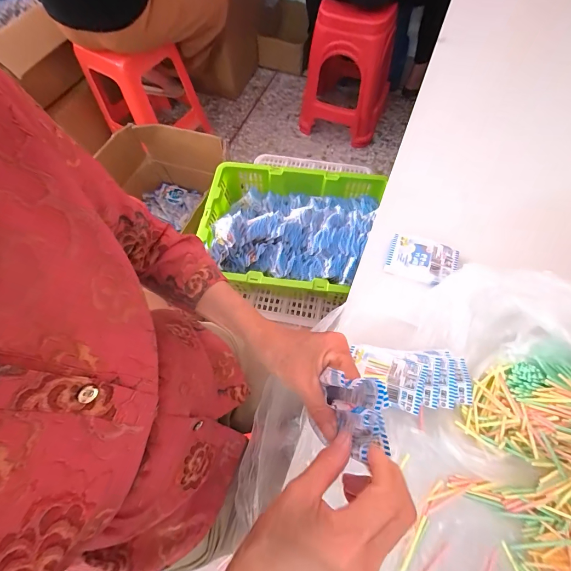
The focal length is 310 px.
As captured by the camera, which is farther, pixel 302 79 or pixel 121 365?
pixel 302 79

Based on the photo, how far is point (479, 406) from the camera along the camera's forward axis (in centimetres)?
40.4

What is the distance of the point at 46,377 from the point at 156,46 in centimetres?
138.6

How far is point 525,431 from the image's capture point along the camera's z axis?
0.370m

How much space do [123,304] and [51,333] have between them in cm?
5.5

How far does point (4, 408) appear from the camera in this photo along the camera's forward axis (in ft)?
0.643

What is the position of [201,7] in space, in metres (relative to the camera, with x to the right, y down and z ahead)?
(-0.293, -0.966, 1.083)

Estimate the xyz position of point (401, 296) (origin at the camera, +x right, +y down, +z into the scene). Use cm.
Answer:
(18.2, 1.7, 48.8)

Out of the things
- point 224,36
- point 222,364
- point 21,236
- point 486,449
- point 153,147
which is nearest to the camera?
point 21,236

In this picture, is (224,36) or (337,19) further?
(224,36)

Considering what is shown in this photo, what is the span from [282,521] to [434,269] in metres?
0.406

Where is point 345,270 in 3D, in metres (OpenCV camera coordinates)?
(0.139, -0.035, 0.720)

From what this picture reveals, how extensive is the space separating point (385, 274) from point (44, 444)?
46.2cm

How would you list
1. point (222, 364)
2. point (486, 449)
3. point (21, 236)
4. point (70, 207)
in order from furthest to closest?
point (222, 364) → point (486, 449) → point (70, 207) → point (21, 236)

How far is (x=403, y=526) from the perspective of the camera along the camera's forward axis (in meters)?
0.195

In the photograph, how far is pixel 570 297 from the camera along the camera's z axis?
1.217ft

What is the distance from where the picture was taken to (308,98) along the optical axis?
143.1cm

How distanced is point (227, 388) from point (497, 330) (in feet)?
1.370

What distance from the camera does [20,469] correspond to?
0.667 feet

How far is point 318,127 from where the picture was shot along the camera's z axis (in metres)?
1.531

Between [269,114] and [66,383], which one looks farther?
[269,114]

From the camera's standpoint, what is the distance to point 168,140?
1031 mm

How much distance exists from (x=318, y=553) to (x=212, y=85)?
192.7 cm
